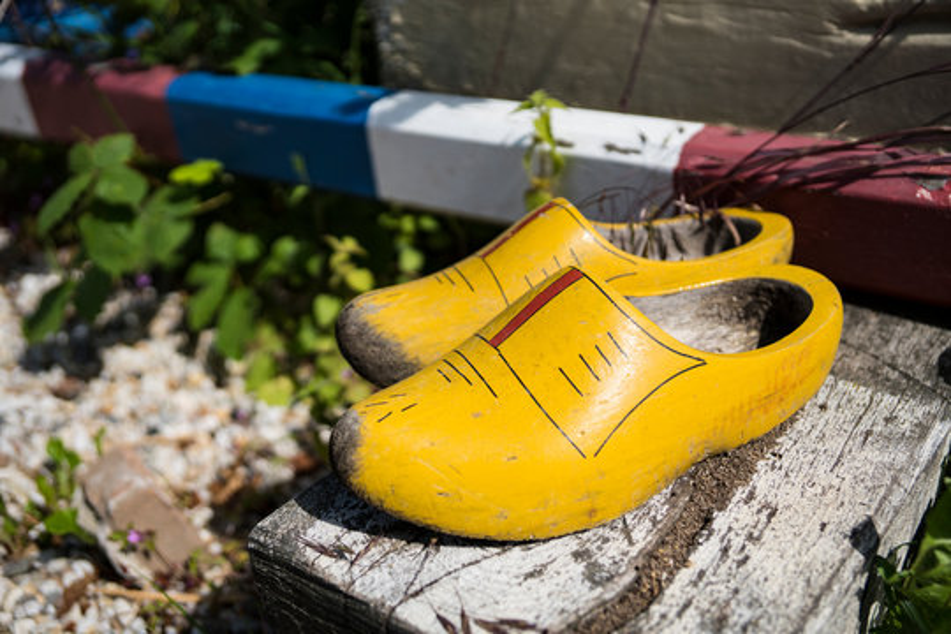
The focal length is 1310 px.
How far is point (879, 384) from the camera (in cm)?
74.5
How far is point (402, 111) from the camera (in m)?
0.94
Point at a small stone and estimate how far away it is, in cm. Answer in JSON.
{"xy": [138, 511], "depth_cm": 85.6}
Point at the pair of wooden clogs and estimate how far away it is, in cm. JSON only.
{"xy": [578, 368], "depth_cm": 64.7}
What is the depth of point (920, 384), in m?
0.75
